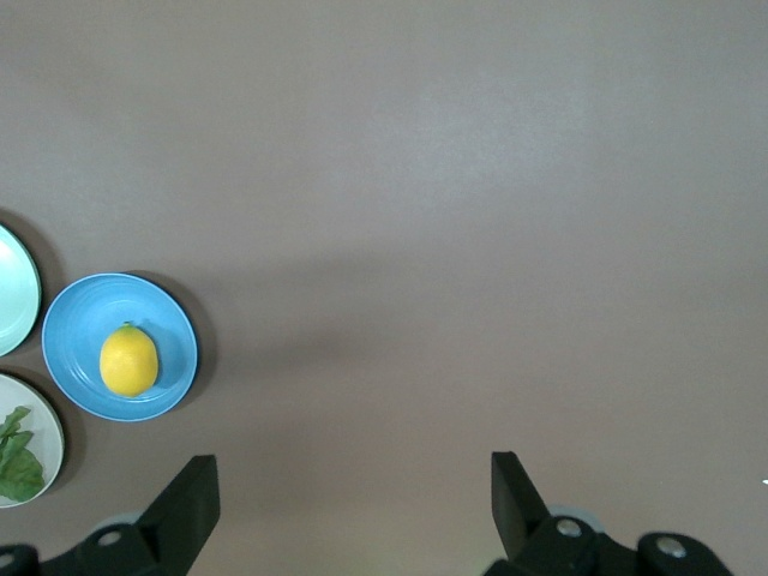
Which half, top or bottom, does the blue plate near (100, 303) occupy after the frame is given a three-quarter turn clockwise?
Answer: Bottom.
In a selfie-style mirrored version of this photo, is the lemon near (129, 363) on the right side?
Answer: Yes.
